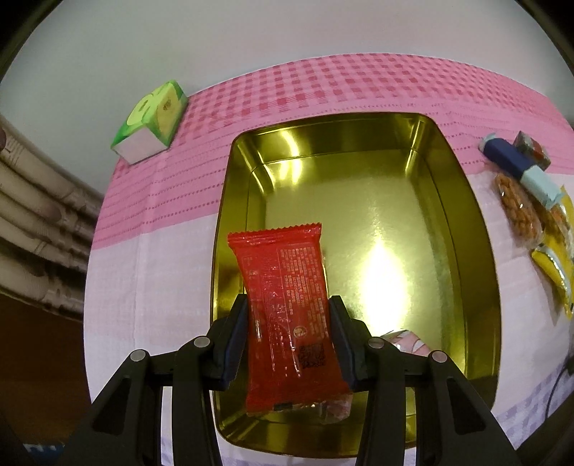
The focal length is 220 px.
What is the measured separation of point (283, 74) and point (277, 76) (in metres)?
0.011

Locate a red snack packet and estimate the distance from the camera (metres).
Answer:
[287,305], 0.117 metres

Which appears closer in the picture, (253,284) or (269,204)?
(253,284)

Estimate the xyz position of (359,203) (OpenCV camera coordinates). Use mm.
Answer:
(60, -33, 175)

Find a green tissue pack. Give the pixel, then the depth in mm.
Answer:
[151, 122], 231 mm

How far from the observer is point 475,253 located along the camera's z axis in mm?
111

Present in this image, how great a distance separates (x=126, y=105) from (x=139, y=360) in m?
0.511

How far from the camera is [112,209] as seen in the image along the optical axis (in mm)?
266

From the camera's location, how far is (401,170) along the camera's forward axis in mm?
176

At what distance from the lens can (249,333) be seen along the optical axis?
0.111m

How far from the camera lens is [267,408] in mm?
98

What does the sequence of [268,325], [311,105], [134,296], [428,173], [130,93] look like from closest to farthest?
[268,325], [428,173], [134,296], [311,105], [130,93]

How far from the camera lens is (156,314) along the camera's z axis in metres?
0.186

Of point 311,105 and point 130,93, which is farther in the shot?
point 130,93

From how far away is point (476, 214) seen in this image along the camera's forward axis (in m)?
0.105

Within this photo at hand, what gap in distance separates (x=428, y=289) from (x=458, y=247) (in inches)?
1.67

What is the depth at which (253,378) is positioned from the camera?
10.4 centimetres

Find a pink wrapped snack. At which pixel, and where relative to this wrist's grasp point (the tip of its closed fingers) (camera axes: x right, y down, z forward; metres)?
(402, 339), offset (0.067, 0.022, -0.023)

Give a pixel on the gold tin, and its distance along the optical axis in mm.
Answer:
[463, 229], 125 mm

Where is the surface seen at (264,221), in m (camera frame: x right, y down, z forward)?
(-0.020, -0.019, 0.188)

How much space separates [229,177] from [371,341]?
0.142 metres
